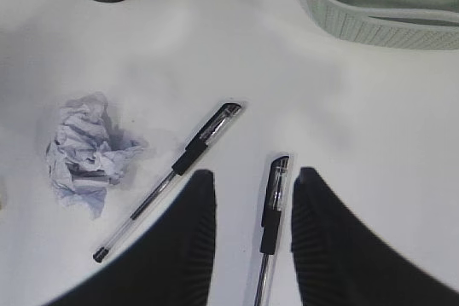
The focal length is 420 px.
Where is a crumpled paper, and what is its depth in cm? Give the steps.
Location: (86, 147)
Opposite edges: (58, 195), (110, 116)
Size in pixels = sqrt((110 - 58)**2 + (195 - 116)**2) = 95 px
Actual size ~ 6.9 cm
Distance = focal length * actual size / size in pixels = 420 * 6.9 / 95 = 30.5 cm
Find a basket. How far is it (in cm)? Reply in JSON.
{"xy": [406, 24], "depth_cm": 24.4}
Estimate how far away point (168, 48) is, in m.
0.336
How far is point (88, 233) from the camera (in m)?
0.311
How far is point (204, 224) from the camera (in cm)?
9.4
